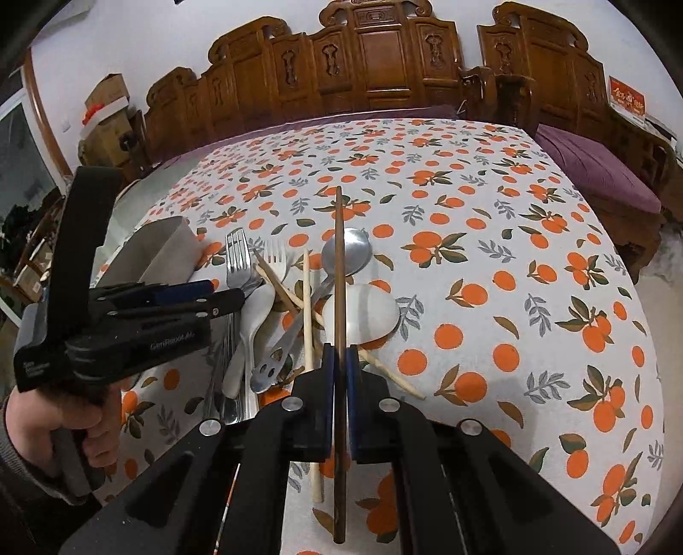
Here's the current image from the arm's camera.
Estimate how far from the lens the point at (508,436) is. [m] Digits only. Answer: 0.117
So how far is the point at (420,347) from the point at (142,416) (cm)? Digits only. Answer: 24.5
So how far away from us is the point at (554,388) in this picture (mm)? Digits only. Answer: 125
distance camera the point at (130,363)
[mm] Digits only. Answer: 90
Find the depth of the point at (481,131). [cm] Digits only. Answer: 41.2
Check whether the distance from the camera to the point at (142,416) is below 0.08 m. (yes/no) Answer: No.
